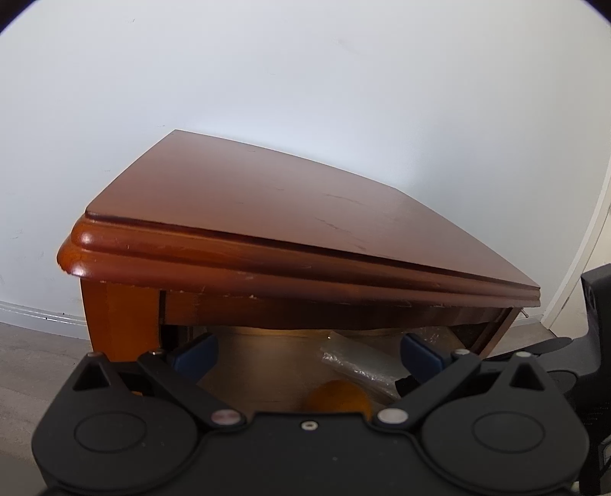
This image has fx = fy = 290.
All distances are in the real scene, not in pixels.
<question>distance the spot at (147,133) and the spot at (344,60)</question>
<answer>38.0 centimetres.</answer>
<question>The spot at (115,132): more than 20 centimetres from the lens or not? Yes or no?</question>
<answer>Yes.</answer>
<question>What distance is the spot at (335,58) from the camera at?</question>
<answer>42.9 centimetres.</answer>
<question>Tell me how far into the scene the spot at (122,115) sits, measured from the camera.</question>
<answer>38.0 centimetres.</answer>
